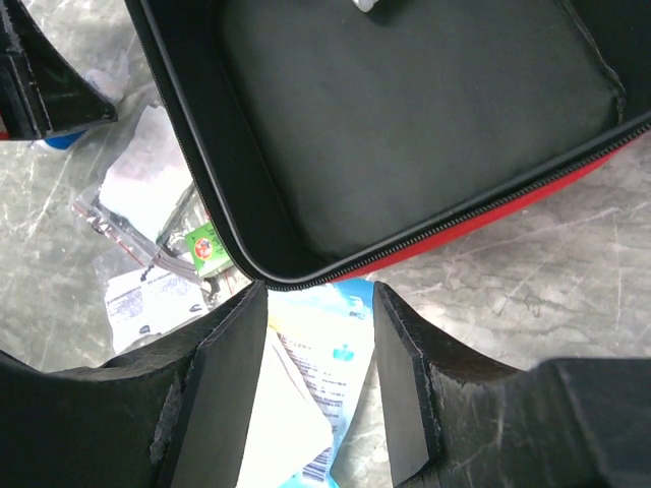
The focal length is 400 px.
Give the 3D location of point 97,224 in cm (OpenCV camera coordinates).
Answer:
(-20.0, -1.5, 33.6)

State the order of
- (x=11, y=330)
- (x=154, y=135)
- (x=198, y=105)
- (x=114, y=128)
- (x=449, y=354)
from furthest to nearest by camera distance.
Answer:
1. (x=11, y=330)
2. (x=114, y=128)
3. (x=154, y=135)
4. (x=198, y=105)
5. (x=449, y=354)

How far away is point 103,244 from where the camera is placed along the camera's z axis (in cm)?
34.6

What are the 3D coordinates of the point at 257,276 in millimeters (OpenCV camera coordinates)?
(-38, 17, 202)

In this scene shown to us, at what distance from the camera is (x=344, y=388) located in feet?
0.86

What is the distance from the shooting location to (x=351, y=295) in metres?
0.27

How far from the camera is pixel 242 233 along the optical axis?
21.2 centimetres

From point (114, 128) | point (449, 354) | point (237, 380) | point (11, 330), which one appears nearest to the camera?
point (449, 354)

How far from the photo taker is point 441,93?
249 millimetres

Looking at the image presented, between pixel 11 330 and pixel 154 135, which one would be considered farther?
pixel 11 330

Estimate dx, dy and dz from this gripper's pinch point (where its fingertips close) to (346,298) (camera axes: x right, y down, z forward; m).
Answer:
(0.014, 0.019, 0.119)

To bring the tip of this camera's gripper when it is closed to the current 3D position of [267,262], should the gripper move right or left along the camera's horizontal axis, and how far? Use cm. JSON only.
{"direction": "left", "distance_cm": 3.0}

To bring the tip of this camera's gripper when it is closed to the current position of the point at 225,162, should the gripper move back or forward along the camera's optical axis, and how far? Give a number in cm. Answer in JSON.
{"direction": "forward", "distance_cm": 8.3}

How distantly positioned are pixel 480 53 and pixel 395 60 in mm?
53

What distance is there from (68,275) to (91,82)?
0.572 ft

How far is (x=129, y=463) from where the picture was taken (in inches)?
2.26

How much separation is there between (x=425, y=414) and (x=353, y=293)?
0.669 feet

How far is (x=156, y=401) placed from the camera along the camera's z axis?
0.06 m

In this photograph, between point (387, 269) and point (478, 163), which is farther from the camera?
point (387, 269)

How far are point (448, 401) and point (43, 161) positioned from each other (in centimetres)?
44.3

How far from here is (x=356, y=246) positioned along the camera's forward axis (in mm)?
264

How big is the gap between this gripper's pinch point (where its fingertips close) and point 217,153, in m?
0.12

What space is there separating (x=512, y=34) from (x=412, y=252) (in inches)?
6.03

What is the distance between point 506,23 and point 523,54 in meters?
0.02

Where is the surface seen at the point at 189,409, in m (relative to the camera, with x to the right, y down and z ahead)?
(-0.026, 0.030, 0.072)

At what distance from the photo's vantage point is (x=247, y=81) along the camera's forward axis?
0.30 metres

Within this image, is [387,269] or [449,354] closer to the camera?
[449,354]
